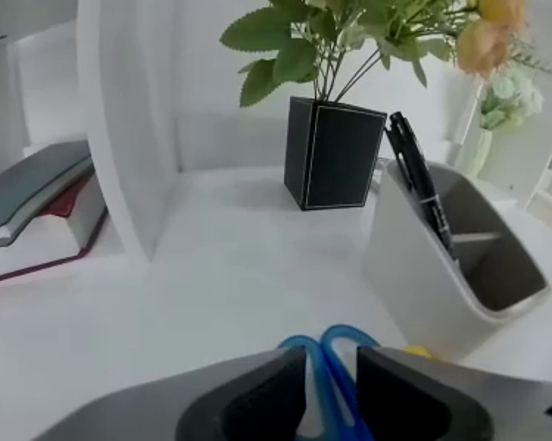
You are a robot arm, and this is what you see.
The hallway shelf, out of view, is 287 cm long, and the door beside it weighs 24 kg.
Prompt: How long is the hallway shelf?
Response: 287 cm

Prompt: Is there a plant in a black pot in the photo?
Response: Yes, there is.

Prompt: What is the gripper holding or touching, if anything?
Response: The gripper is holding a pair of scissors by its blue handles.

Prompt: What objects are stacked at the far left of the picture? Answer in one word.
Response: Books

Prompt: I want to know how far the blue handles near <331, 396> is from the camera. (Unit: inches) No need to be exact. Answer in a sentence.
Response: From the lens, the blue handles near <331, 396> is about 4in away.

